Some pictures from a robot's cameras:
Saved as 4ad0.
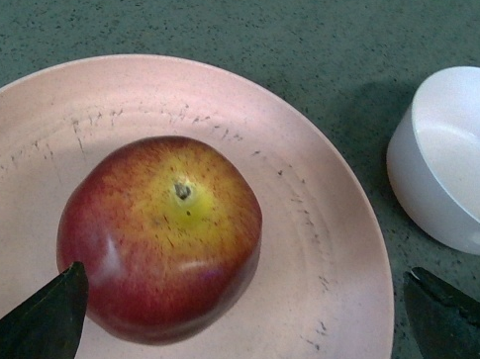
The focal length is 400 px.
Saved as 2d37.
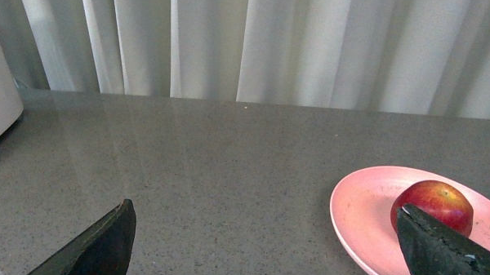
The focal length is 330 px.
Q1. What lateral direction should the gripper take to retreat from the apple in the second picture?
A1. left

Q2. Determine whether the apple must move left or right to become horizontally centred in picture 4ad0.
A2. right

